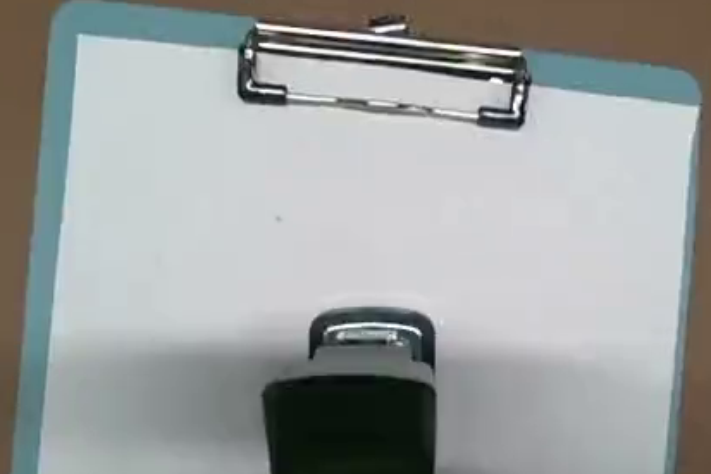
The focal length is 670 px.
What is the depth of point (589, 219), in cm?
22.9
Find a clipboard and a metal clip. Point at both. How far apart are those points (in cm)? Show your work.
Clipboard: at (224, 199), depth ≈ 21.9 cm
Metal clip: at (389, 47), depth ≈ 22.1 cm
Difference in the image plane ≈ 7.4 cm
Depth difference = 22.1 - 21.9 = 0.2 cm
Total distance = sqrt(difference in the image plane^2 + depth difference^2) = sqrt(7.4^2 + 0.2^2) = 7.4 cm
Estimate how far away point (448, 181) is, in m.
0.225
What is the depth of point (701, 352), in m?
0.235
